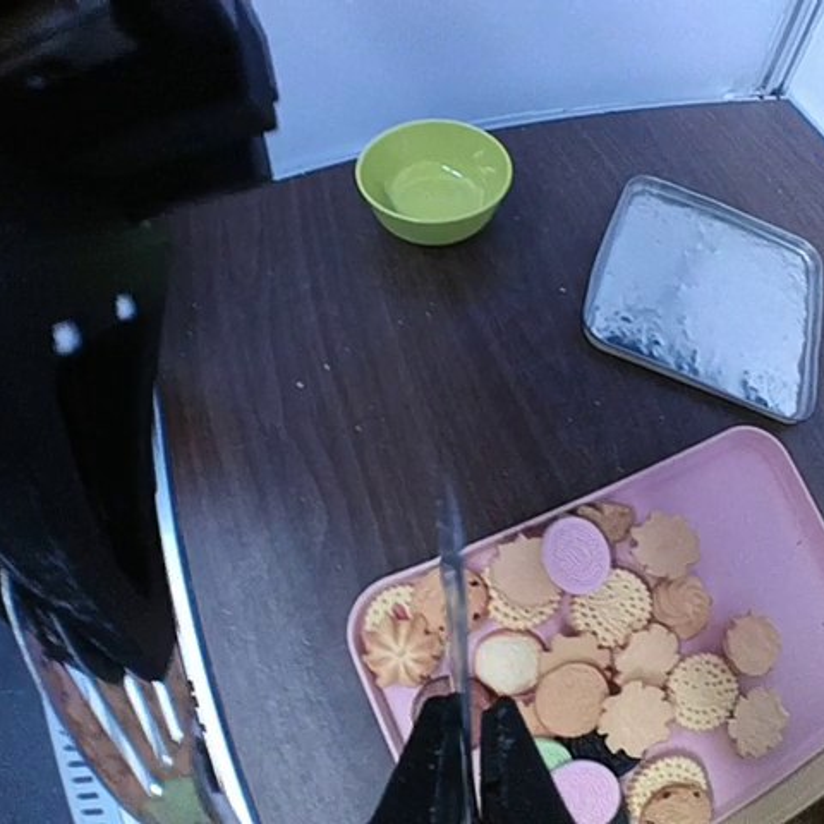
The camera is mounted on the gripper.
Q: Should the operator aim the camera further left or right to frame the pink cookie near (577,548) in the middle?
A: right
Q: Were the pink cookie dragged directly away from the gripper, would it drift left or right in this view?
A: right
